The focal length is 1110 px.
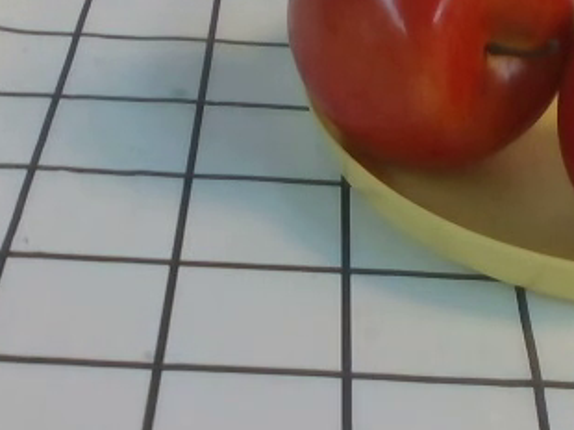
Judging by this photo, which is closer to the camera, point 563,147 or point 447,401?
point 447,401

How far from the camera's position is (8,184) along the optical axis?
0.348m

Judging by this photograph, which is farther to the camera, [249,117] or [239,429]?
[249,117]

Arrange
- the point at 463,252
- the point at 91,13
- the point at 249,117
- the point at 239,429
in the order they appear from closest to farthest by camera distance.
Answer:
the point at 239,429 → the point at 463,252 → the point at 249,117 → the point at 91,13

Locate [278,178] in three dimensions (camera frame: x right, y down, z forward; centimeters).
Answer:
(-0.3, -1.1, 35.2)

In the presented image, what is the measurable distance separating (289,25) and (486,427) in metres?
0.132

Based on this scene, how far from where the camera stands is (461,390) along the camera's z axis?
285mm

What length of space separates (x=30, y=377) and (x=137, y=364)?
0.028 meters

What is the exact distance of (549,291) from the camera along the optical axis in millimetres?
302

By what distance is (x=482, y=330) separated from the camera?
0.301 m

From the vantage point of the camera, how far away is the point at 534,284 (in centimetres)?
30.2

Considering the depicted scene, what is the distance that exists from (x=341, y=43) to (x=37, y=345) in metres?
0.116

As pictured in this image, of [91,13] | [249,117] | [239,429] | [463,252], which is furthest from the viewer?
[91,13]

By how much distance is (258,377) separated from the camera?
28.7cm

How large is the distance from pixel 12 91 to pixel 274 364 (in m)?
0.157

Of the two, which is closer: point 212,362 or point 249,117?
point 212,362

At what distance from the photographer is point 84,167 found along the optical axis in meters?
0.355

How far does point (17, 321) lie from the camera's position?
302mm

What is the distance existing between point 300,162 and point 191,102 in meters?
0.050

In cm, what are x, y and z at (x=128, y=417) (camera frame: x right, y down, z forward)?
(-3.9, 5.1, 27.7)

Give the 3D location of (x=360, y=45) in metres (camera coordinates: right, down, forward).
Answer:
(0.020, -0.046, 0.305)

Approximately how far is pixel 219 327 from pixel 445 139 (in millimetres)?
82

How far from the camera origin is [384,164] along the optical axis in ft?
1.117
